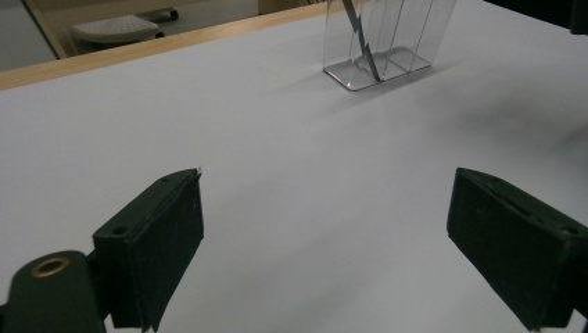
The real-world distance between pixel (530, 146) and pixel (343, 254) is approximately 204 mm.
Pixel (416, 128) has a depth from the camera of 274 mm.
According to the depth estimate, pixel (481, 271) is 83 mm from the camera.
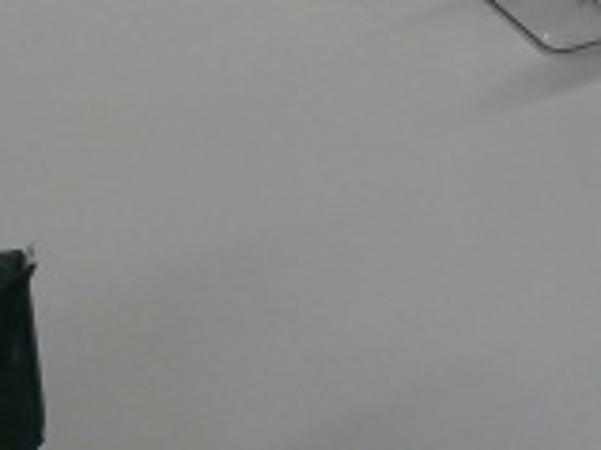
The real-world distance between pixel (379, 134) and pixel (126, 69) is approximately 97 mm.
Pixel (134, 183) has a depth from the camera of 263 mm.
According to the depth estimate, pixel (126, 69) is 304 mm from the camera.
